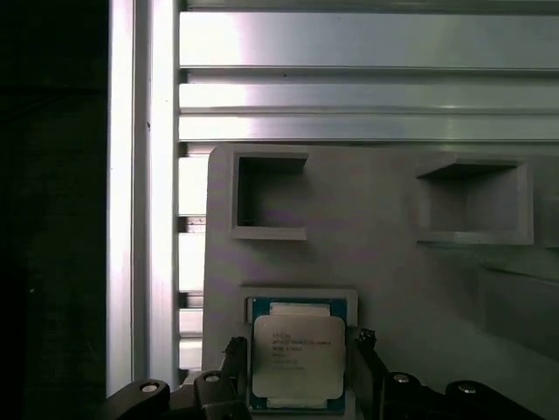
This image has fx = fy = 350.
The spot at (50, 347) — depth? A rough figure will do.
39 inches
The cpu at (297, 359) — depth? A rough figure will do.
6 inches
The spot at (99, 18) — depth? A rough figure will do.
40 inches
